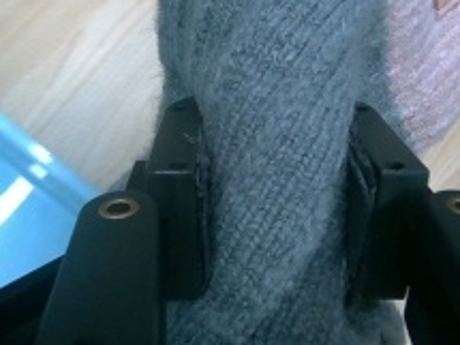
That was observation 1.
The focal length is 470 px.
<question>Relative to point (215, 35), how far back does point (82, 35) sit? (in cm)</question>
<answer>approximately 18.4 cm</answer>
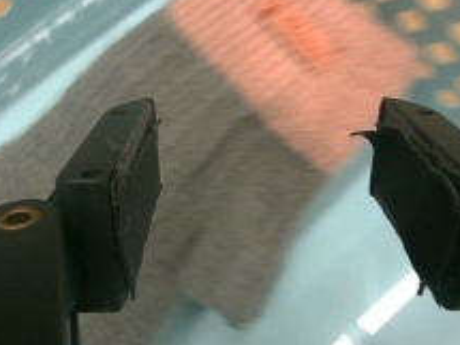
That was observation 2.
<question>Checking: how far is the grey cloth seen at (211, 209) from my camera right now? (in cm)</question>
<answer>approximately 17.5 cm</answer>
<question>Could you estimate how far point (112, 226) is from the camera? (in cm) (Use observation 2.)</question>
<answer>approximately 7.8 cm</answer>
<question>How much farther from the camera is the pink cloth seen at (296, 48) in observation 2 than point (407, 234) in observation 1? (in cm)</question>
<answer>8.5 cm</answer>
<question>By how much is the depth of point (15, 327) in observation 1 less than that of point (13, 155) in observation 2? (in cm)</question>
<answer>11.4 cm</answer>
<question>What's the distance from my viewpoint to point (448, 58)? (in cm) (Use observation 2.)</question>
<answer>approximately 15.7 cm</answer>
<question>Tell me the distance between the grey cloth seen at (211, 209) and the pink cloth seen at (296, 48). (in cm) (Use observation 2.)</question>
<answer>approximately 6.7 cm</answer>
